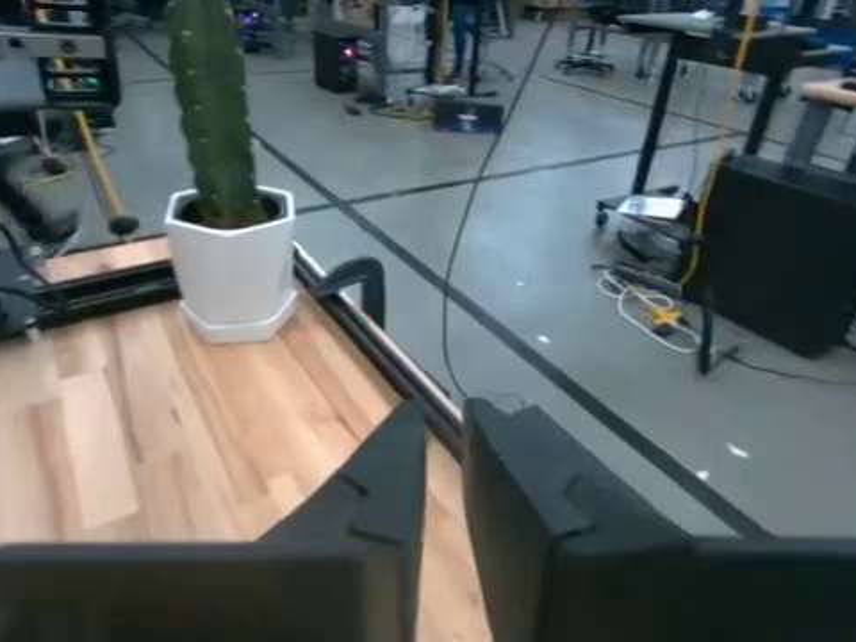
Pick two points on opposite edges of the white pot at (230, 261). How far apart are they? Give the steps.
Actual size ≈ 12.5 cm
Opposite edges: (173, 267), (292, 264)
Size in the image = √((292 - 173)² + (267 - 264)²) = 119 px
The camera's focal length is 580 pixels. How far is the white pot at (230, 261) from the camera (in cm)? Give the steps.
Distance from the camera = focal length × actual size / size in the image = 580 × 12.5 / 119 = 60.9 cm
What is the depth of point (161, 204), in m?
3.175
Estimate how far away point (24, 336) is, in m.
0.644
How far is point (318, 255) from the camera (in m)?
2.771
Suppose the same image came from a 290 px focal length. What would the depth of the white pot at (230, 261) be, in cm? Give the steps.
Distance from the camera = focal length × actual size / size in the image = 290 × 12.5 / 119 = 30.5 cm
